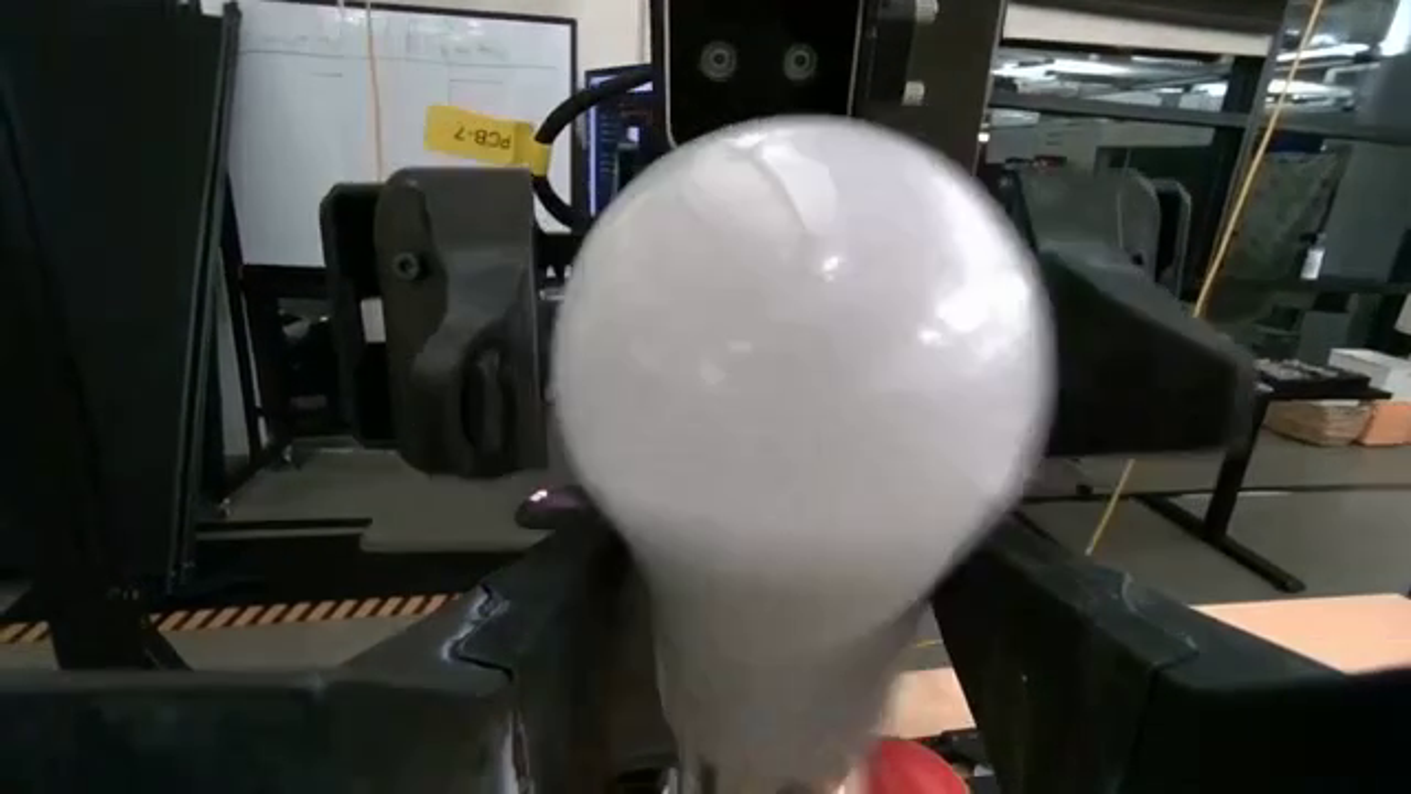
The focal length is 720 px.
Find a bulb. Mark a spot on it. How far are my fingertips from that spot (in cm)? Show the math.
Where the fingertips would meet: at (788, 521), depth ≈ 10.9 cm
Bulb: at (805, 356), depth ≈ 6.7 cm
Ahead = object depth - fingertip depth = 6.7 - 10.9 = -4.2 cm
Right of the fingertips ≈ -0.2 cm
Down from the fingertips ≈ -2.3 cm
Distance = sqrt(ahead^2 + right^2 + down^2) = sqrt((-4.2)^2 + (-0.2)^2 + (-2.3)^2) = 4.8 cm
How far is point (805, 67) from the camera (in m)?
0.167
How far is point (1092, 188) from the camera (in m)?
0.133
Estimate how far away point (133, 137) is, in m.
2.275
